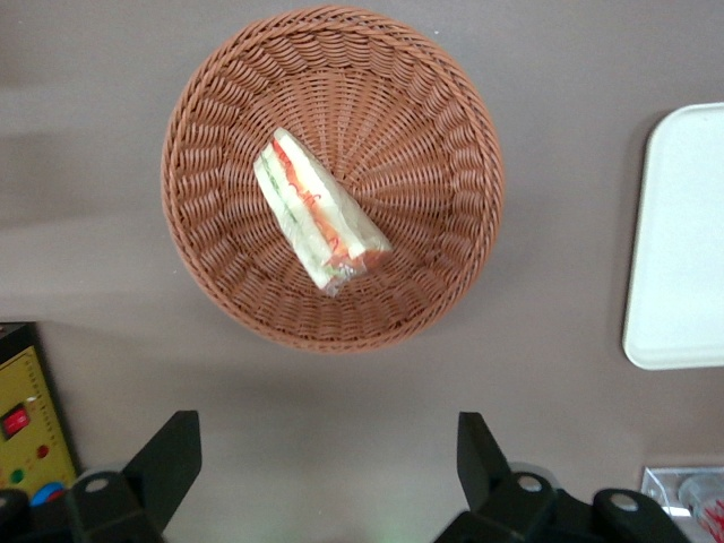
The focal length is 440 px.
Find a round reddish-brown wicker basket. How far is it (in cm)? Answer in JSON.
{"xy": [373, 96], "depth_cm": 38.3}
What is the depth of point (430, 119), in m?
0.391
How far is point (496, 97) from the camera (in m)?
0.393
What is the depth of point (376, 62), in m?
0.364
